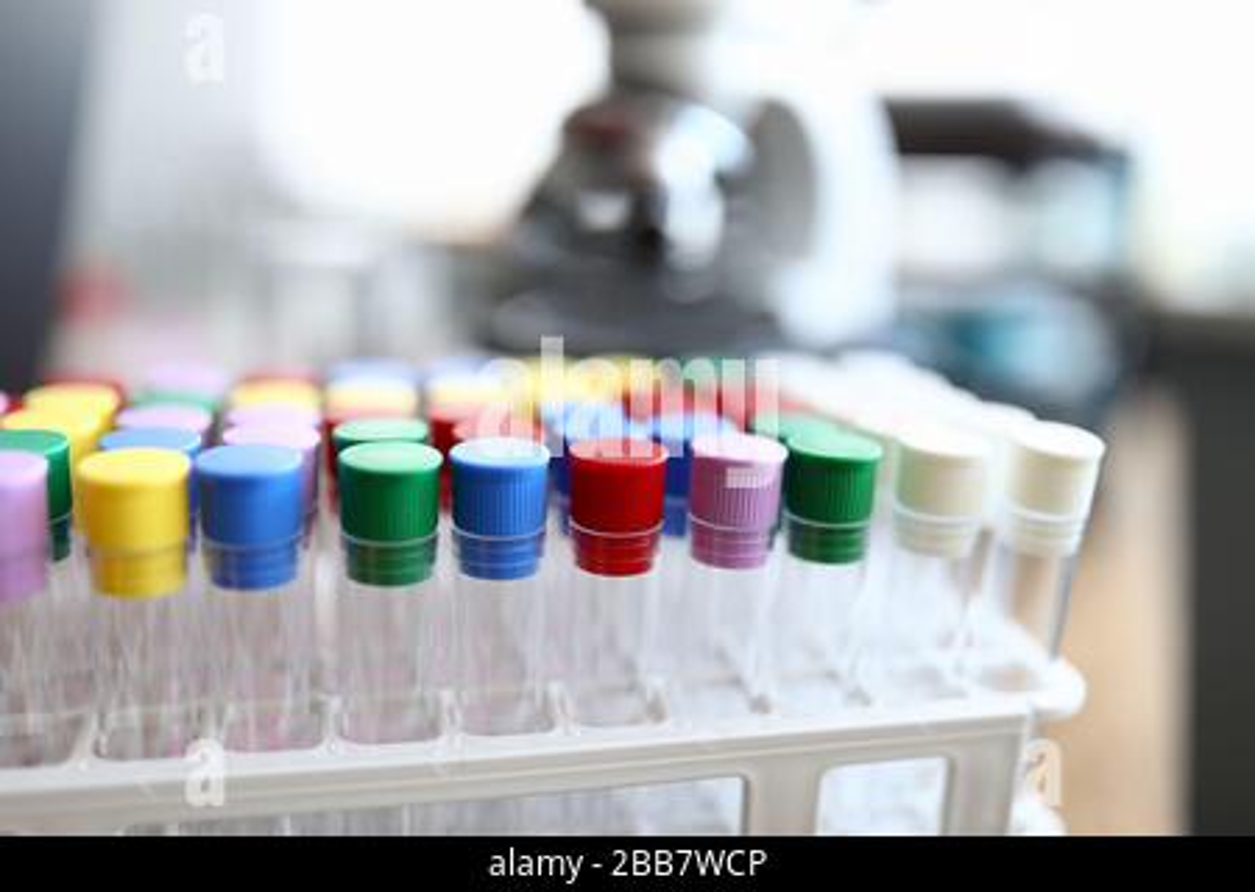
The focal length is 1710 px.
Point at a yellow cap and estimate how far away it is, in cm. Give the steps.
Position in the image: (135, 519)
Opposite edges: (129, 450), (143, 595)
Apparent span = √((143 - 129)² + (595 - 450)²) = 146 px
Real span ≈ 1.9 cm
Depth = focal length · real span / apparent span = 1710 · 1.9 / 146 = 22.3 cm
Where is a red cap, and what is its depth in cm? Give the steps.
Position in the image: (617, 505)
Opposite edges: (614, 575), (620, 441)
Apparent span = √((620 - 614)² + (575 - 441)²) = 134 px
Real span ≈ 1.9 cm
Depth = focal length · real span / apparent span = 1710 · 1.9 / 134 = 24.2 cm
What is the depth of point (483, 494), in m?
0.232
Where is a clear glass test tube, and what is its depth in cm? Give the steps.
Position in the image: (143, 603)
Opposite edges: (129, 450), (154, 756)
Apparent span = √((154 - 129)² + (756 - 450)²) = 307 px
Real span ≈ 4.3 cm
Depth = focal length · real span / apparent span = 1710 · 4.3 / 307 = 24.0 cm
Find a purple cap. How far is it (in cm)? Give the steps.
Position in the image: (734, 497)
Opposite edges: (729, 567), (740, 436)
Apparent span = √((740 - 729)² + (567 - 436)²) = 131 px
Real span ≈ 1.8 cm
Depth = focal length · real span / apparent span = 1710 · 1.8 / 131 = 23.5 cm
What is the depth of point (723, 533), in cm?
24.1
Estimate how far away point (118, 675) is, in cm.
24.1
